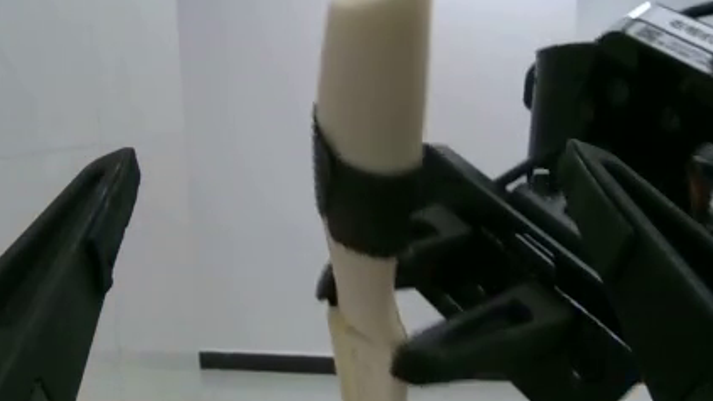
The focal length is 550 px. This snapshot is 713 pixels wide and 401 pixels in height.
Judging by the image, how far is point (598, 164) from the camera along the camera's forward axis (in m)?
0.120

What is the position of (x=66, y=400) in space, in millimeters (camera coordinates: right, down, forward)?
(-48, 33, 86)

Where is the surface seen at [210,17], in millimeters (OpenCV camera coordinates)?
(-419, -518, 1514)

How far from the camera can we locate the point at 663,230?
0.102 m

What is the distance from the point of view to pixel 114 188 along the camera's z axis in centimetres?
10.5

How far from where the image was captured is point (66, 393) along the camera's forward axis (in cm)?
8.6

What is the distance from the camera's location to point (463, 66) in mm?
1466

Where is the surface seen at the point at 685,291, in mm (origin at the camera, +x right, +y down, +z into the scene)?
(51, 14, 89)

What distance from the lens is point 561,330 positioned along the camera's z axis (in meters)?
0.194

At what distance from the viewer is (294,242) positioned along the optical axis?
5.410 ft

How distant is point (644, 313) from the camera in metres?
0.101

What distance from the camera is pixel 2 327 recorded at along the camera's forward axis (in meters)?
0.076
